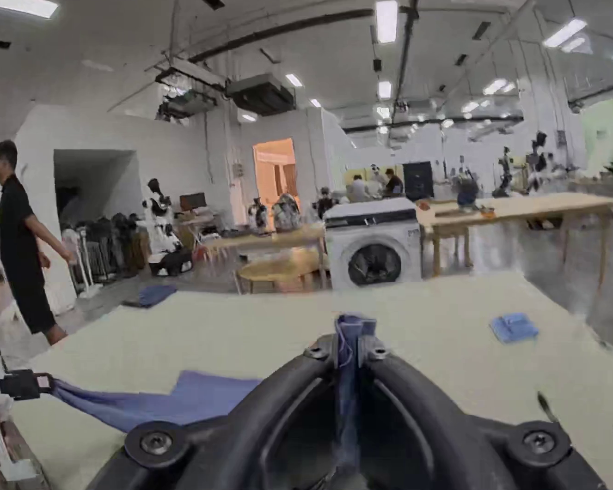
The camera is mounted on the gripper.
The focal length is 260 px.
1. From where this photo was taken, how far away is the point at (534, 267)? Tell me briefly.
Roughly 203 cm.
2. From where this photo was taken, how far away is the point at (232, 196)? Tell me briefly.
Roughly 648 cm.
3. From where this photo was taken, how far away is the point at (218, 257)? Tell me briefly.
Roughly 490 cm.
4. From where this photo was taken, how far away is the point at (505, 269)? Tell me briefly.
Roughly 221 cm.
